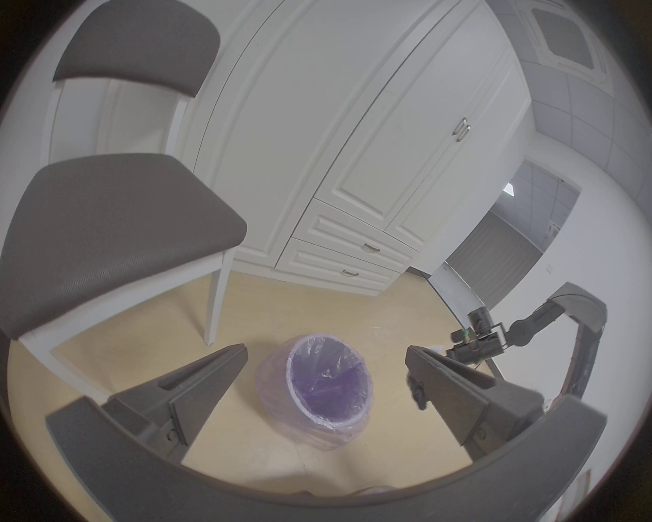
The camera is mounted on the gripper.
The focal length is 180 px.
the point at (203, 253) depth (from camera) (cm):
20
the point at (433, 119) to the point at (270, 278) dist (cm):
98
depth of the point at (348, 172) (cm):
58
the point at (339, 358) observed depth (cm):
44
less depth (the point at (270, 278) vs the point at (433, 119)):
point at (433, 119)
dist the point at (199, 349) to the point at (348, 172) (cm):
76
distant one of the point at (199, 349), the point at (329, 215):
point at (329, 215)
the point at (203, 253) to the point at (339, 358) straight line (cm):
41
